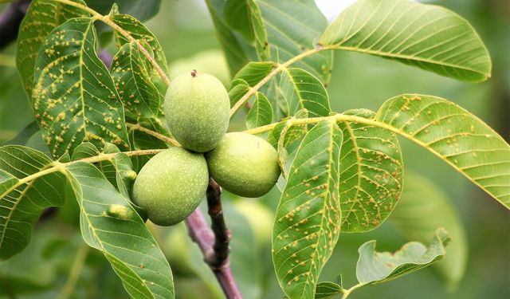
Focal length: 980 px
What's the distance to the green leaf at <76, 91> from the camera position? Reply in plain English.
I'd estimate 58.4 centimetres.
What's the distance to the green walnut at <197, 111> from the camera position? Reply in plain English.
I'd estimate 55.4 centimetres.
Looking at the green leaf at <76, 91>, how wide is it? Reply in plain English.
Somewhere near 4.9 centimetres.
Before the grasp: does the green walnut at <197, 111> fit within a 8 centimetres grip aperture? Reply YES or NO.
YES
